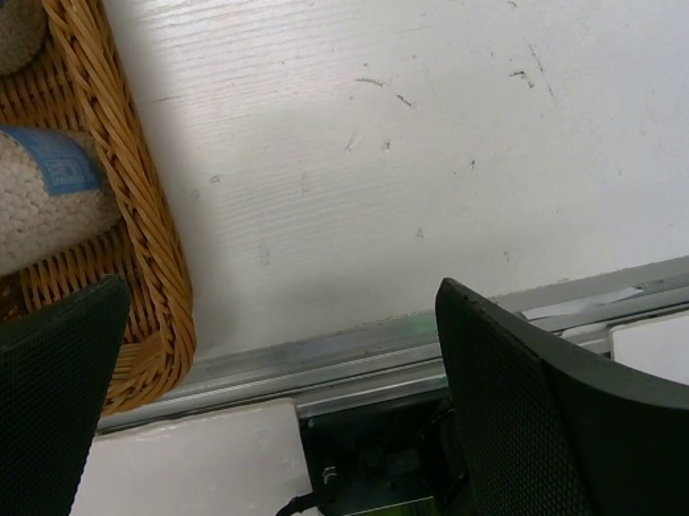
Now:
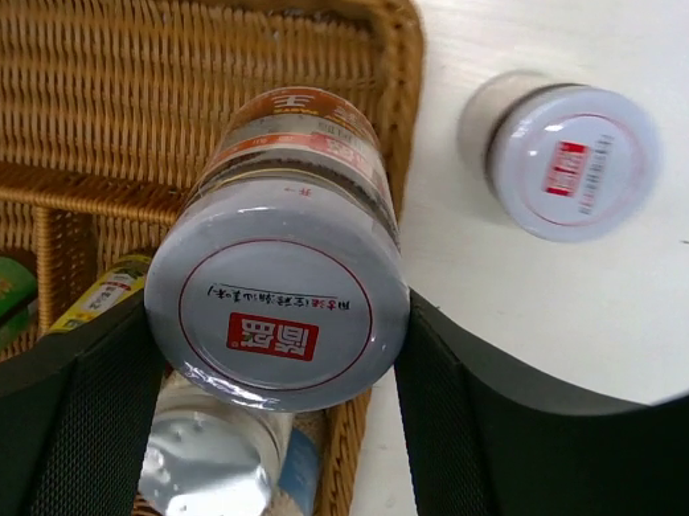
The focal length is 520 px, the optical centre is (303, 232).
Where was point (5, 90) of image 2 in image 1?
out of view
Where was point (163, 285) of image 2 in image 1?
moved
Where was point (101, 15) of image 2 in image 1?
out of view
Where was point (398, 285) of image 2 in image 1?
moved
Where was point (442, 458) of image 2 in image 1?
on the gripper
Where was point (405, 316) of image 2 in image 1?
on the gripper
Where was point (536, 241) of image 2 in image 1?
out of view
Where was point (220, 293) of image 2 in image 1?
out of view
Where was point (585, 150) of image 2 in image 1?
out of view
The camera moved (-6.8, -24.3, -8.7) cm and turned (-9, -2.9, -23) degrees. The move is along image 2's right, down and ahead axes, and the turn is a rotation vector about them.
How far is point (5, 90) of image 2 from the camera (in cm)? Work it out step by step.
Same point in image 1: out of view, so can't triangulate
Estimated depth ≈ 31.0 cm
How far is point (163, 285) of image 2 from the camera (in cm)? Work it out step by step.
Same point in image 1: it moved, so can't triangulate
Estimated depth ≈ 11.7 cm
